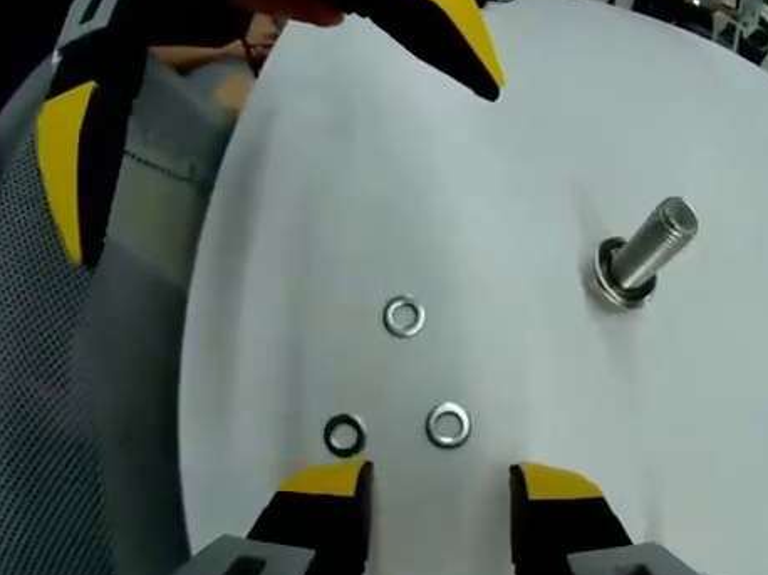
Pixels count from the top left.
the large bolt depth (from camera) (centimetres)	14.0
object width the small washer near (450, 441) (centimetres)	1.9
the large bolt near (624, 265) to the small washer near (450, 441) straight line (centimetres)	10.8
